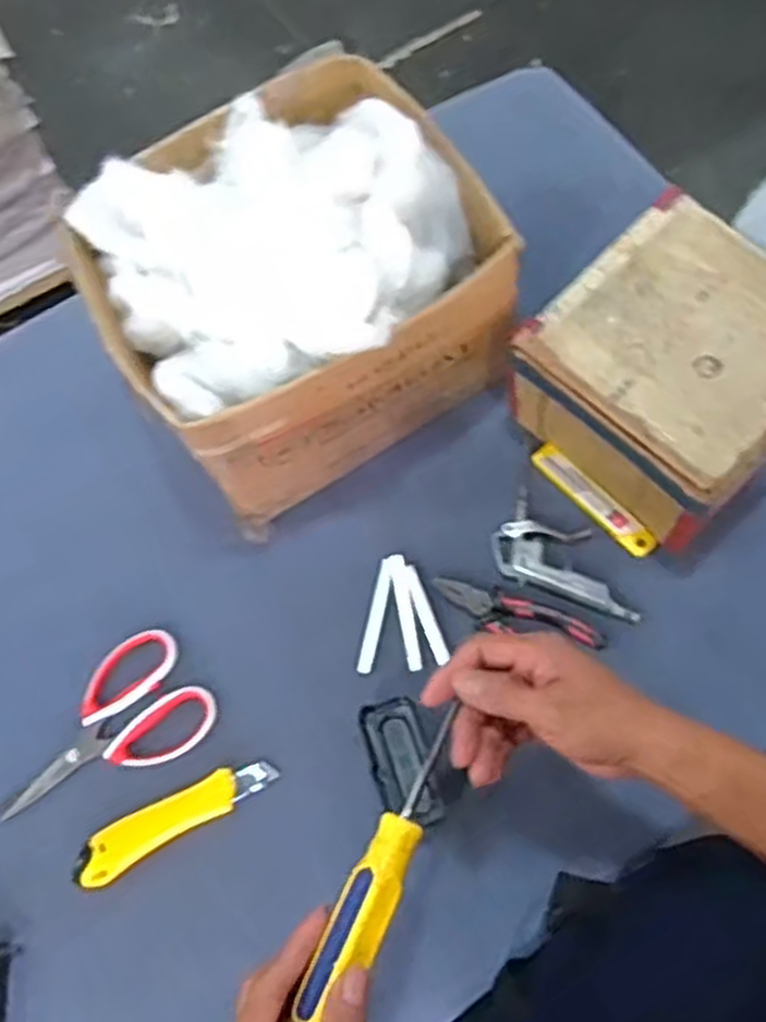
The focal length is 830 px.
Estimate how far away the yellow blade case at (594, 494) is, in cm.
76.7
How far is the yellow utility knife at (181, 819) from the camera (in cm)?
68.2
